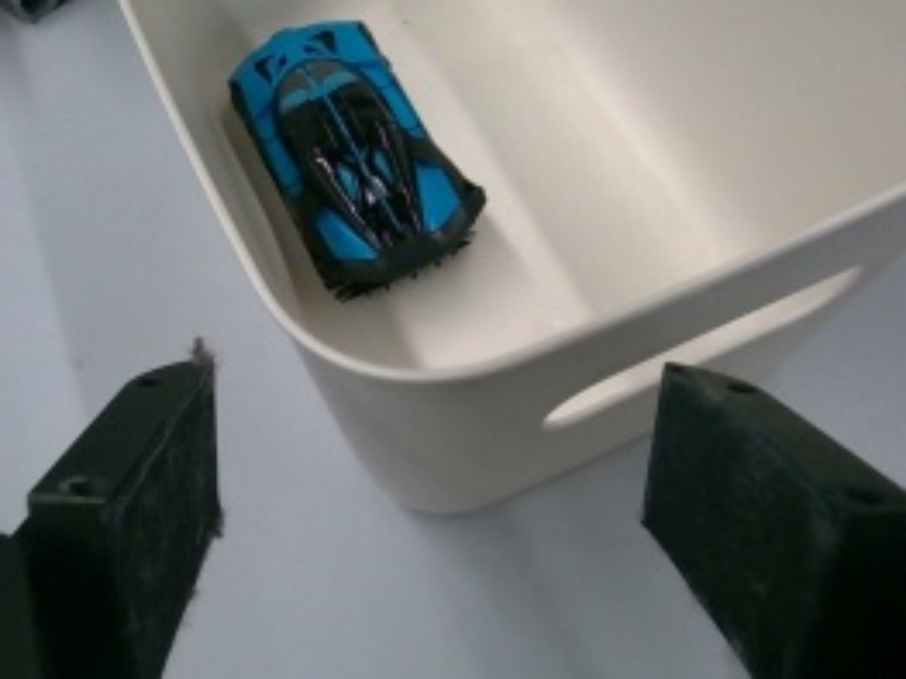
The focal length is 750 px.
estimated width of the blue toy car ... 61 millimetres.
